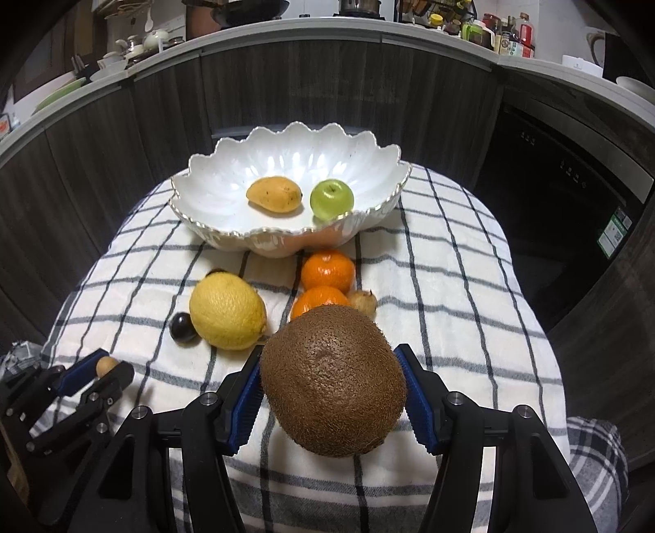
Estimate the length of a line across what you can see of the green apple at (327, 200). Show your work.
Real span: about 4.7 cm
Opposite edges: (311, 208), (351, 190)
Span in pixels = sqrt((351 - 311)^2 + (208 - 190)^2) = 44 px
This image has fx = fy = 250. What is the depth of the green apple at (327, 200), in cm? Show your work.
Distance from the camera = focal length * real span / span in pixels = 250 * 4.7 / 44 = 26.7 cm
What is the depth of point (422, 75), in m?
0.536
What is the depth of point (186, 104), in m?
0.641
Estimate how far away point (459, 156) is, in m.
0.722
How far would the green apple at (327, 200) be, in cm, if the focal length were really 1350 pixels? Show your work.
Distance from the camera = focal length * real span / span in pixels = 1350 * 4.7 / 44 = 144.2 cm
